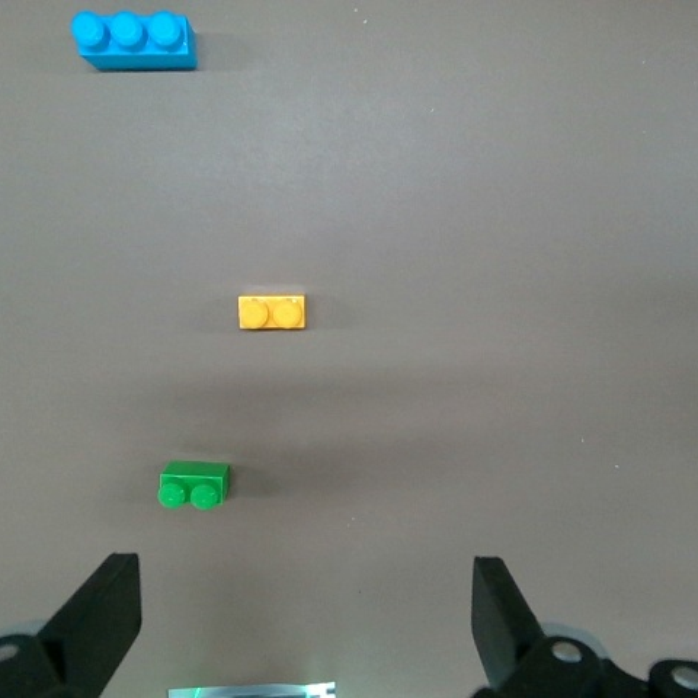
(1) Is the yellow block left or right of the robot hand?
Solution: left
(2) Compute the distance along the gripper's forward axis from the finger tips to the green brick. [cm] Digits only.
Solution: 39.6
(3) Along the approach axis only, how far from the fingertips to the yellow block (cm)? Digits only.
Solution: 37.3
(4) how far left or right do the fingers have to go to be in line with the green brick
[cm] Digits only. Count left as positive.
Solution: 13.6
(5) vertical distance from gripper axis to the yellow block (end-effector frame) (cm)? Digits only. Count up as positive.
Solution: 7.1
